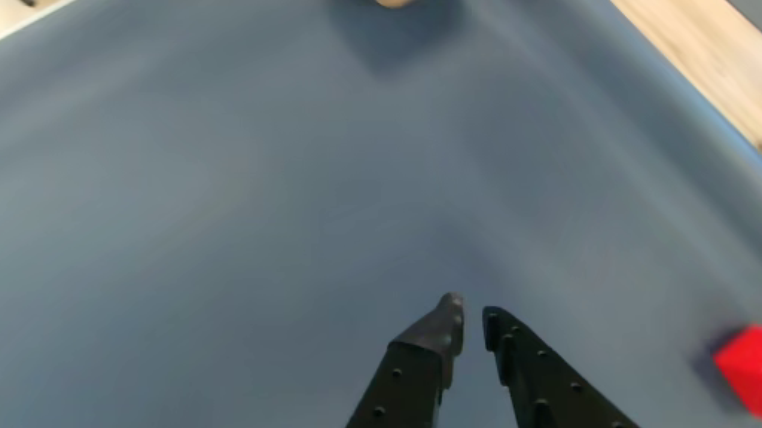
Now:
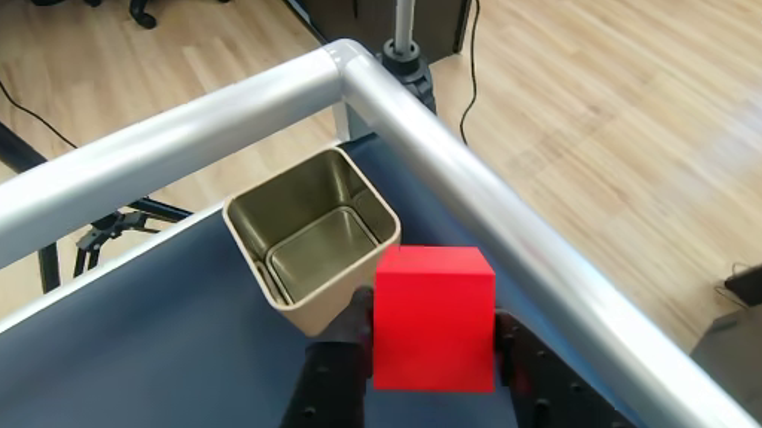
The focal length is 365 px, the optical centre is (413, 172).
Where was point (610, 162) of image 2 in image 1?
[670, 15]
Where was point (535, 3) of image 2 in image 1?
out of view
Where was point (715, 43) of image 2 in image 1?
out of view
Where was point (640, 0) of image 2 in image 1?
out of view
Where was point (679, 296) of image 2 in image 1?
hidden
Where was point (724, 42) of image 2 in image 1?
out of view
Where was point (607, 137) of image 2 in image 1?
out of view
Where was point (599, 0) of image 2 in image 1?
out of view
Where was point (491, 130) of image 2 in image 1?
out of view
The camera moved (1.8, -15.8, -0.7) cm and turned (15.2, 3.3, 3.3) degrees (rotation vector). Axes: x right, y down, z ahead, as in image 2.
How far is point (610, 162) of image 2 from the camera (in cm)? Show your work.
Same point in image 1: (670, 15)
Lens distortion: small
Corrected for the turn = (670, 15) rotated by (-15.2, -3.3, -3.3) degrees = (616, 112)
Shift in y = 112 - 162 = -50 px
Pixels from centre = 112 - 172 = -60 px
Depth = (focal length * move down - pixels from centre * move ahead) / shift = (365 * (-15.8) - (-60) * (-0.7)) / (-50) = (-5767 - 42) / (-50) = -5809 / (-50) = 116.2 cm
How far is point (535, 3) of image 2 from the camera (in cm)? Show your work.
Same point in image 1: out of view, so can't triangulate
Depth by eye ~ 153.5 cm
